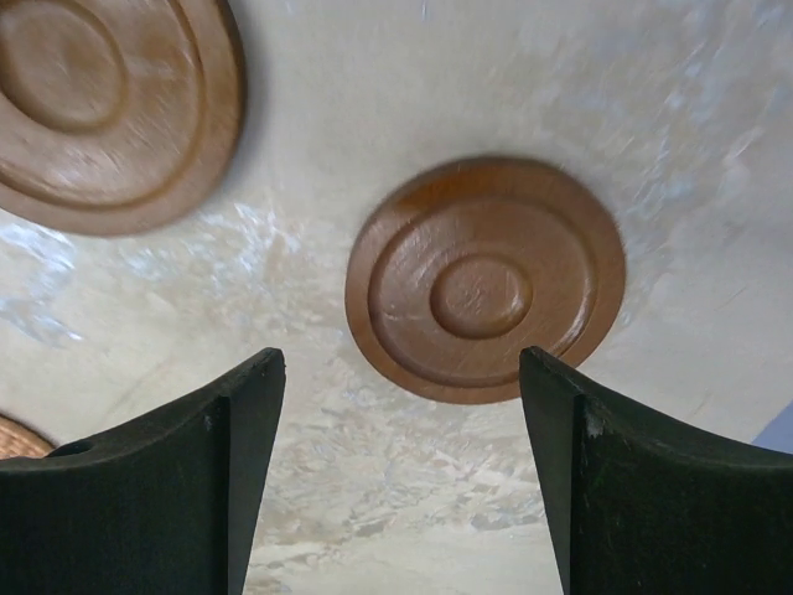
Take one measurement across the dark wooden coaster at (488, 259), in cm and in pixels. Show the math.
Real span ≈ 11.1 cm
Edge pixels: (359, 345), (607, 211)
Apparent span = √((607 − 359)² + (345 − 211)²) = 282 px
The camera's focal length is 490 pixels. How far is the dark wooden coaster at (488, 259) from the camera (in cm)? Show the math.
Depth = focal length × real span ÷ apparent span = 490 × 11.1 ÷ 282 = 19.3 cm
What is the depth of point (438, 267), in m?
0.19
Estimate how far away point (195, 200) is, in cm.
16.6
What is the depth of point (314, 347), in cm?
21.5
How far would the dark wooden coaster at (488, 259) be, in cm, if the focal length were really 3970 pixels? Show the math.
Depth = focal length × real span ÷ apparent span = 3970 × 11.1 ÷ 282 = 156.3 cm
